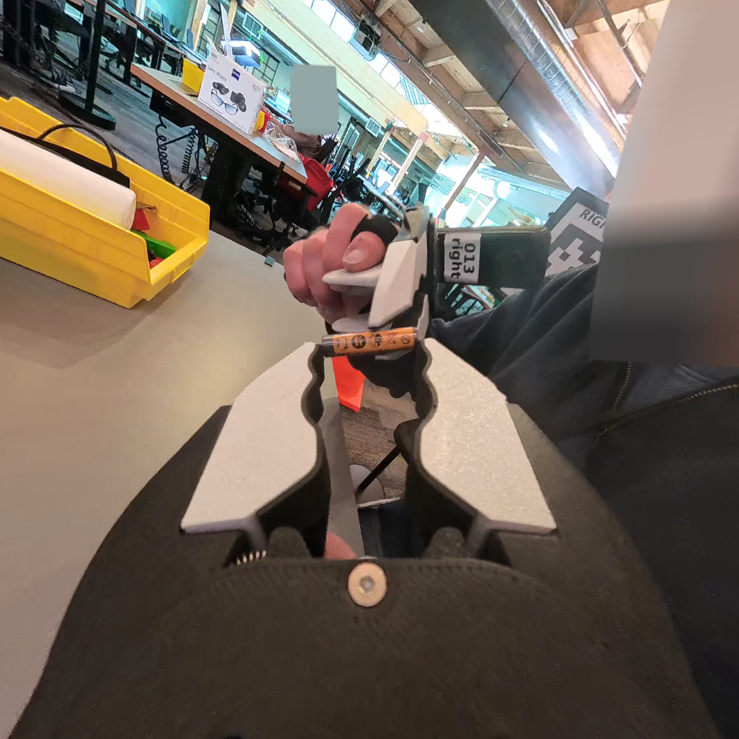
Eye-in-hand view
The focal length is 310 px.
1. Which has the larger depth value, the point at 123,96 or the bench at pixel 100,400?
point at 123,96
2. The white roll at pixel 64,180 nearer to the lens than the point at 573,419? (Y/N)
N.
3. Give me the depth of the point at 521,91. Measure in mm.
3596
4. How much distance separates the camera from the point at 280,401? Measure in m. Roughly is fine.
0.09
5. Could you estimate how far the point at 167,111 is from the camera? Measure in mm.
1422
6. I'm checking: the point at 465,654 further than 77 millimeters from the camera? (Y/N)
N.
